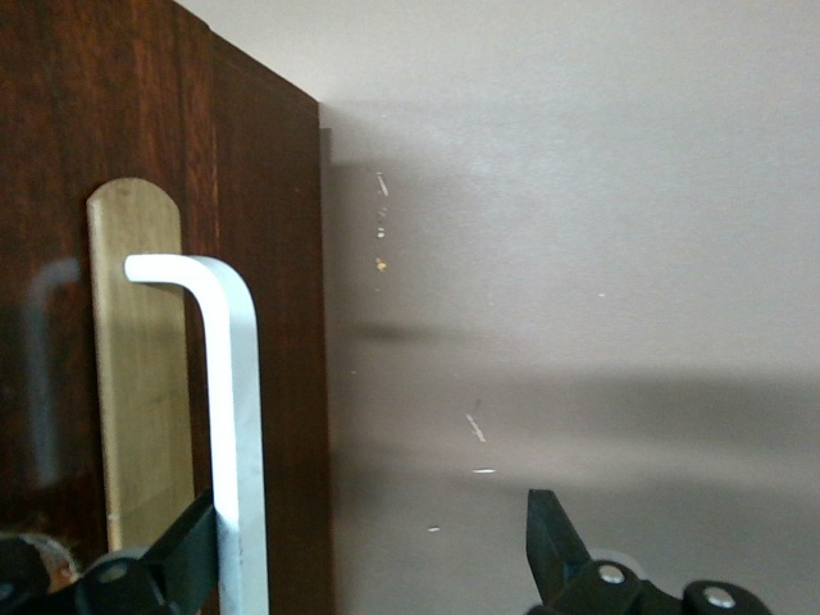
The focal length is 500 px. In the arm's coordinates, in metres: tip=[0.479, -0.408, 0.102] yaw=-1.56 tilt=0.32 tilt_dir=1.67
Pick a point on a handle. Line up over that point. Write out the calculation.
Handle: pixel (233, 385)
Spot straight below the gripper: (458, 404)
Error right in the picture ≈ -0.026 m
Error up in the picture ≈ 0.047 m
Picture right, in the arm's axes = (cos(yaw), sin(yaw)) = (cos(-1.56), sin(-1.56)) = (0.011, -1.000)
Picture up, in the arm's axes = (-sin(yaw), cos(yaw)) = (1.000, 0.011)
Move = error right * picture right + error up * picture up = -0.026 * (0.011, -1.000) + 0.047 * (1.000, 0.011) = (0.047, 0.027) m
Goal = tip + move = (0.479, -0.408) + (0.047, 0.027) = (0.526, -0.381) m
Distance to move = sqrt(0.047^2 + 0.027^2) = 0.054 m
Lined up before the move (within 0.02 m)? 0.054 >= 0.02, so no
